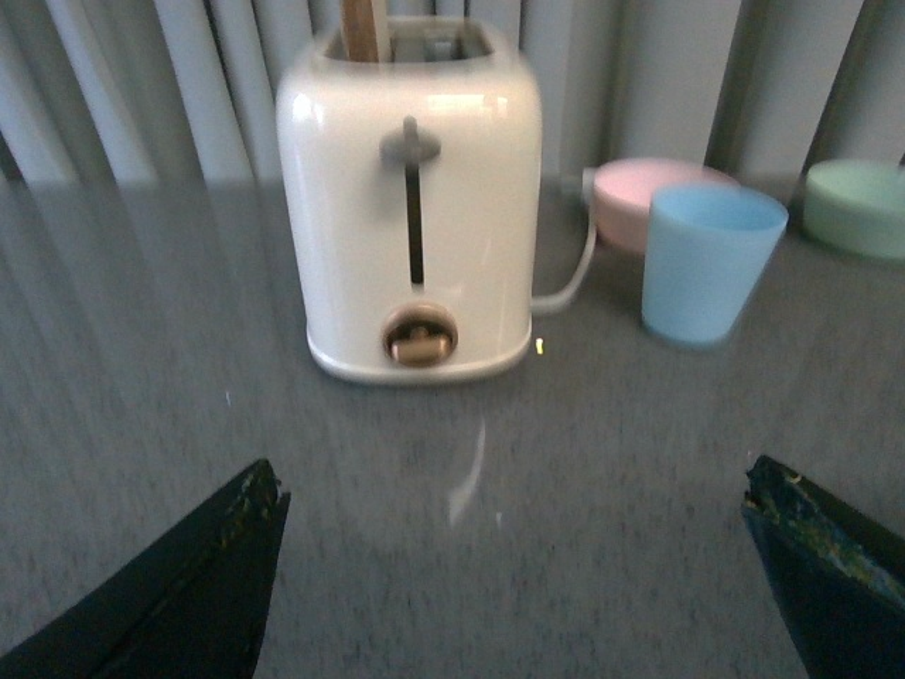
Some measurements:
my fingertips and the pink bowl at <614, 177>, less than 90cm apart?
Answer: Yes
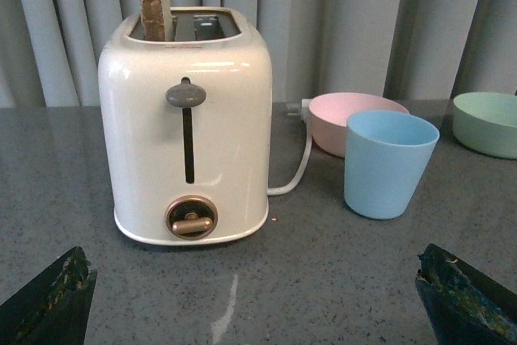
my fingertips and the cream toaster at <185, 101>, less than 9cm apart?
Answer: No
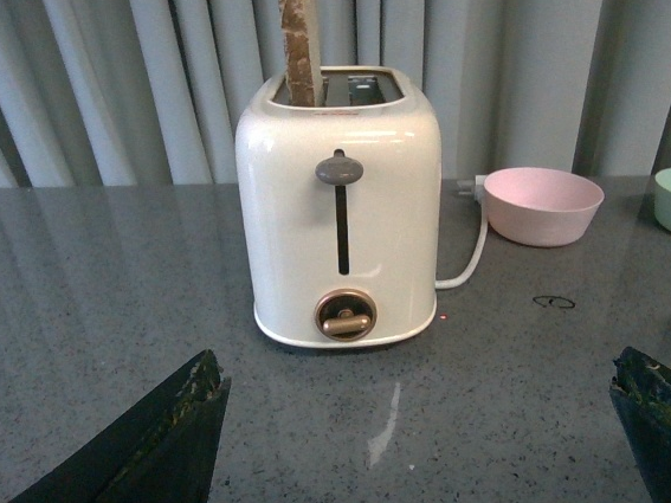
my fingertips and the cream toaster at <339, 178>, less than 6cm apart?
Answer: No
